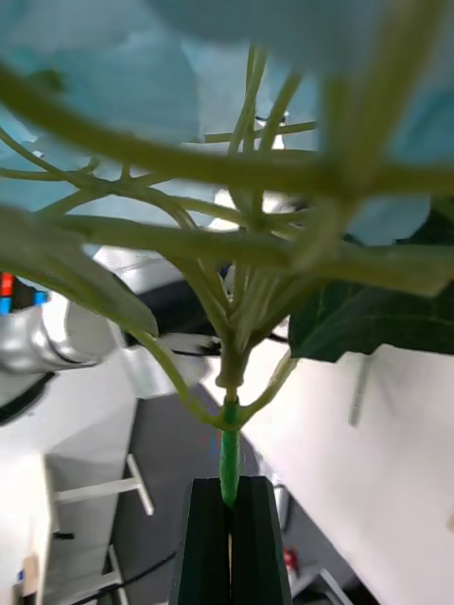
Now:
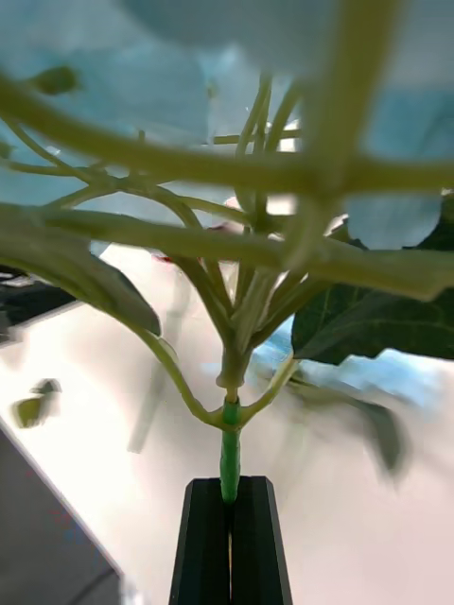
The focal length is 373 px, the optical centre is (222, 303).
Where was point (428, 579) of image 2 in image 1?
out of view
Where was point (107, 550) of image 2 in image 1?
[278, 471]
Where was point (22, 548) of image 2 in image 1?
[170, 455]
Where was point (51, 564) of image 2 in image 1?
[194, 473]
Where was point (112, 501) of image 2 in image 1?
[285, 427]
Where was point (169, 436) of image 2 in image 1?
[359, 370]
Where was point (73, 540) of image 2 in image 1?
[212, 458]
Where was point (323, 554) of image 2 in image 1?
out of view
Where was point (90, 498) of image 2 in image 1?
[261, 422]
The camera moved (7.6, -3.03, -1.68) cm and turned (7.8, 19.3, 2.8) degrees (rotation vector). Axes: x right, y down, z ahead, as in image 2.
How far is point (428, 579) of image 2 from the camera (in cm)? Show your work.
In image 1: out of view, so can't triangulate
Estimated depth ≈ 26.2 cm
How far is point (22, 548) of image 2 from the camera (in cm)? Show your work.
In image 1: (170, 455)
Lens distortion: small
With the camera's turn undone = (170, 455) rotated by (-7.8, -19.3, -2.8) degrees = (31, 547)
Shift in x = 31 - 22 = 9 px, too small to triangulate
Estimated depth ≈ 212.0 cm
